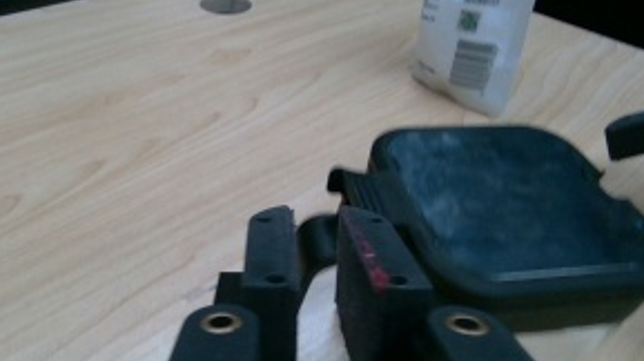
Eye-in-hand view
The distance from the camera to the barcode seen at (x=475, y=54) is 0.32 m.
